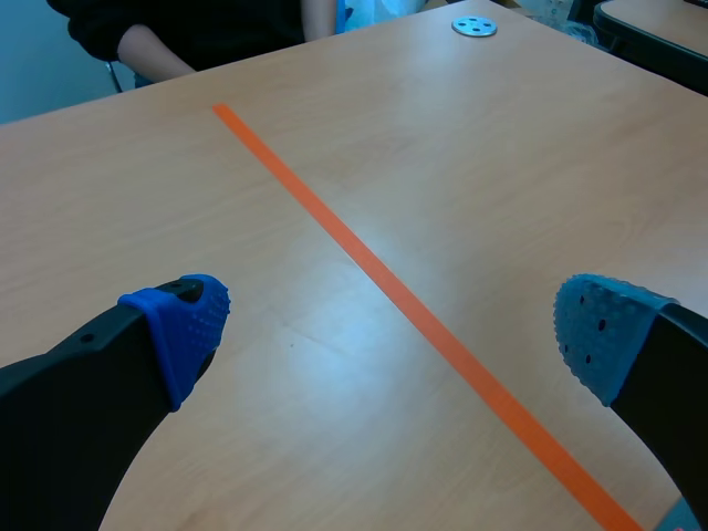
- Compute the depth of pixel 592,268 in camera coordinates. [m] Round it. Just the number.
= 0.40
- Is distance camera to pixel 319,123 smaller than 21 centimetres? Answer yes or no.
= No
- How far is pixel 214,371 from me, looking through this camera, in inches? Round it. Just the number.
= 13
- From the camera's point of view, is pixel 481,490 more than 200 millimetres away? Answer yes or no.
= Yes
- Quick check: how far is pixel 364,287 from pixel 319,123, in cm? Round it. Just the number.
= 25
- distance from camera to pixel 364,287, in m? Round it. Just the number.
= 0.38
